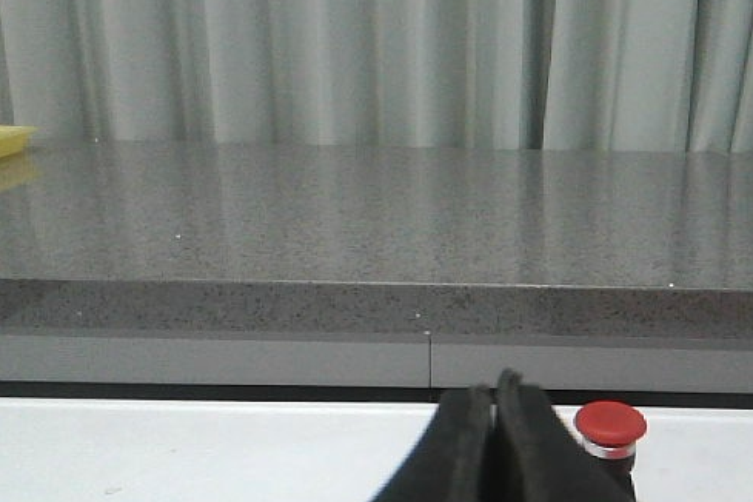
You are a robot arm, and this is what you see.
the red button seen at (x=607, y=422) measured width:
4 cm.
